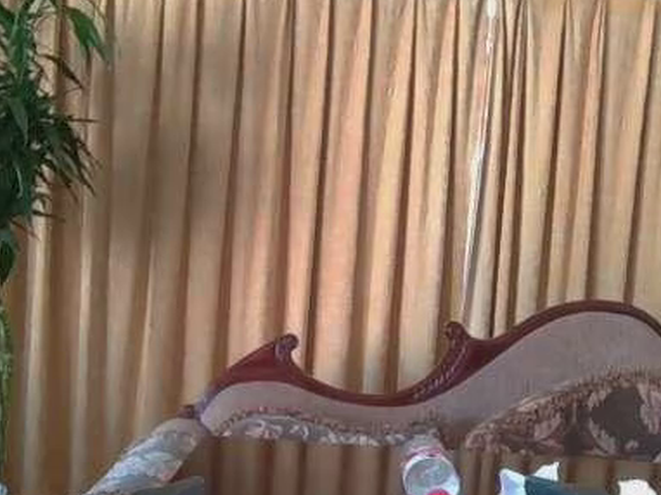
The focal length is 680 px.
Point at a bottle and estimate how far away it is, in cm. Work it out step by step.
Location: (429, 480)
Endpoints: (402, 480), (457, 477)
Size in the image = sqrt((457 - 402)^2 + (480 - 477)^2) = 55 px
Real size ≈ 6.8 cm
Depth = focal length * real size / size in the image = 680 * 6.8 / 55 = 84.1 cm
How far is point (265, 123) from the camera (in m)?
2.775
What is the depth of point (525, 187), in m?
2.852
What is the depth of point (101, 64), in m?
2.707
